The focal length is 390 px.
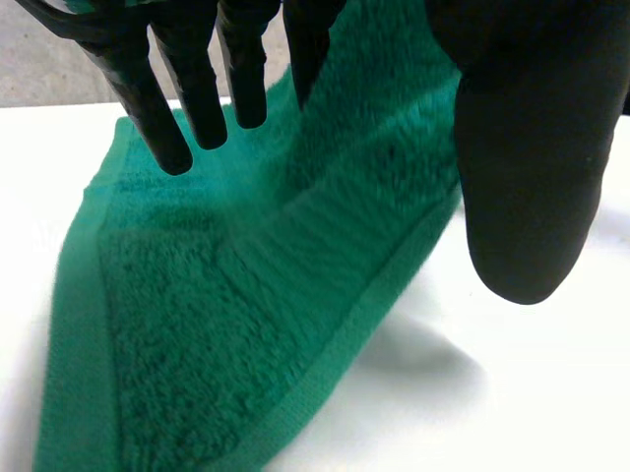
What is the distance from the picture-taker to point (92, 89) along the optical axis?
0.56 metres

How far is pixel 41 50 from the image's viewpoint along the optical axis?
51.5cm

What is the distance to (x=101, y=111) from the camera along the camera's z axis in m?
0.49

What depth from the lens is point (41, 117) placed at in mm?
453

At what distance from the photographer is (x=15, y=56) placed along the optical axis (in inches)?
19.83

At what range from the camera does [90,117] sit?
45.7 centimetres

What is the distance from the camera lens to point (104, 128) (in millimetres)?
401

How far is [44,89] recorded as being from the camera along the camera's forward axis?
53.4cm
